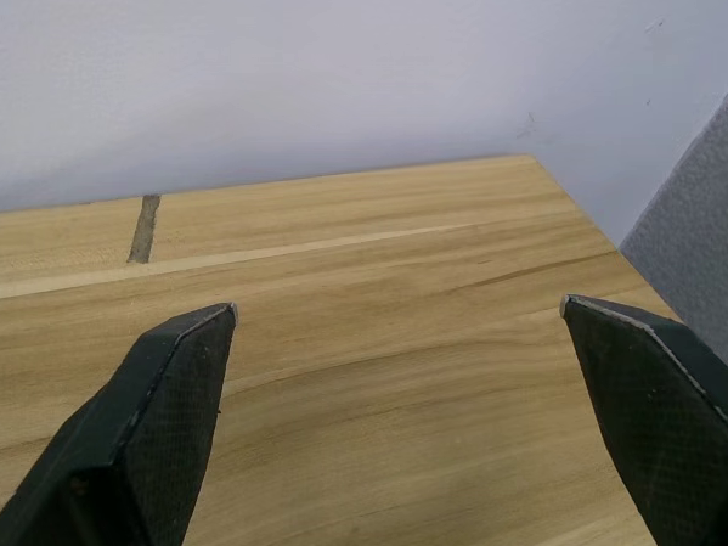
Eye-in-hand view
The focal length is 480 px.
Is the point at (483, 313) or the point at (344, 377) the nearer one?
point at (344, 377)
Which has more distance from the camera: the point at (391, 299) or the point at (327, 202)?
point at (327, 202)
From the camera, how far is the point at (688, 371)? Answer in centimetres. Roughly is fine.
7
